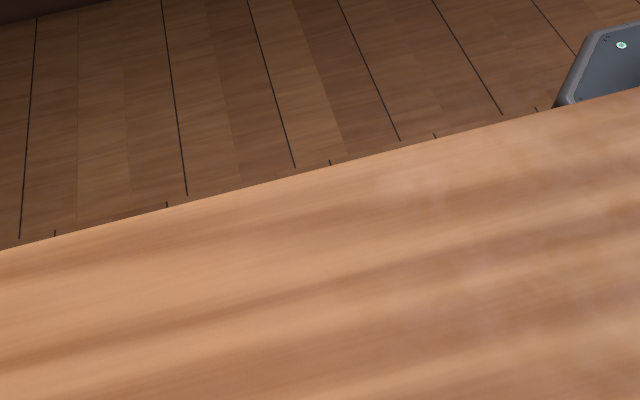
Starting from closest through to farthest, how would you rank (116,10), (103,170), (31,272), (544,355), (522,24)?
(544,355) → (31,272) → (103,170) → (522,24) → (116,10)

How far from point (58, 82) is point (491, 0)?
1350 mm

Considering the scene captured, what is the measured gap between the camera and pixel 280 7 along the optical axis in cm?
171.9

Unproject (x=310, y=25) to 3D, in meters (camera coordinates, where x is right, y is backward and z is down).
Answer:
(-0.030, -1.656, -0.543)

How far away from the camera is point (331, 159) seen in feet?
4.457

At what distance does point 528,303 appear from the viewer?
0.333 m

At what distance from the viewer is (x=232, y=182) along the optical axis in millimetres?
1345

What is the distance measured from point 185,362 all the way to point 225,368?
2.6 centimetres

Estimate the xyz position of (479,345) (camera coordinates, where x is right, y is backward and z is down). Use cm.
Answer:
(9.6, -32.1, 8.8)

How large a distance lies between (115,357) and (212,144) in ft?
3.686

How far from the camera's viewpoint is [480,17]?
1.608 meters

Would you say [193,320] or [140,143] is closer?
[193,320]

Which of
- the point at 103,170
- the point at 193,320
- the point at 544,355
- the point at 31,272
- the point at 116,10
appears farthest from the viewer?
the point at 116,10

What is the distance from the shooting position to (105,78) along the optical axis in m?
1.604

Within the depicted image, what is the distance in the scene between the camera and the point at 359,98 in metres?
1.467

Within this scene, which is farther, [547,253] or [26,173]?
[26,173]

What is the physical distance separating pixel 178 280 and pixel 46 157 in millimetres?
1275

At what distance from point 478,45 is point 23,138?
1.323 metres

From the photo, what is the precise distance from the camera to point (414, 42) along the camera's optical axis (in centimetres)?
157.2

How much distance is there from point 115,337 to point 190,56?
141.0 centimetres

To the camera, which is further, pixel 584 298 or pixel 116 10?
pixel 116 10

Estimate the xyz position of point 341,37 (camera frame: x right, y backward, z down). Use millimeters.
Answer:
(65, -1613, -493)

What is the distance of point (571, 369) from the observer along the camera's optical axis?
0.309 m
